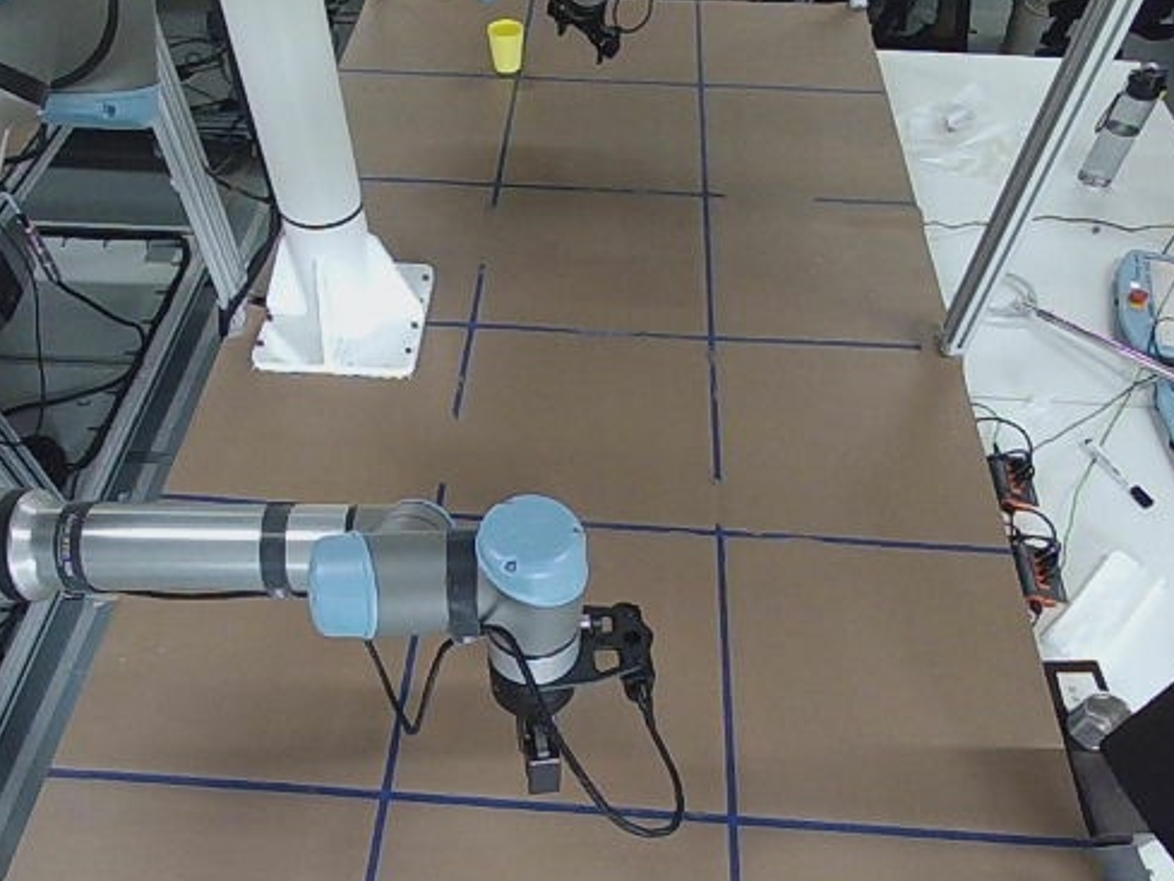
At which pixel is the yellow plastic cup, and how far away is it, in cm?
(507, 34), 192.4 cm
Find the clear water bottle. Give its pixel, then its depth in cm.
(1127, 111), 180.8 cm
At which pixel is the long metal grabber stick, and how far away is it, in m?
(1019, 296), 1.689 m
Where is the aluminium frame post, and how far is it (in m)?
(1093, 63), 1.046 m
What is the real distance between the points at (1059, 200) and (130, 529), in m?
1.949
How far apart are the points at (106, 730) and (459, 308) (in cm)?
85.6
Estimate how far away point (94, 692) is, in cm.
109.5
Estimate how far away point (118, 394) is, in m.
2.385
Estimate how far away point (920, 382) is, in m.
1.408
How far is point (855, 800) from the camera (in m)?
1.022
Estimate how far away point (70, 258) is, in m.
2.742
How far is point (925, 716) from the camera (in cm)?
108.2
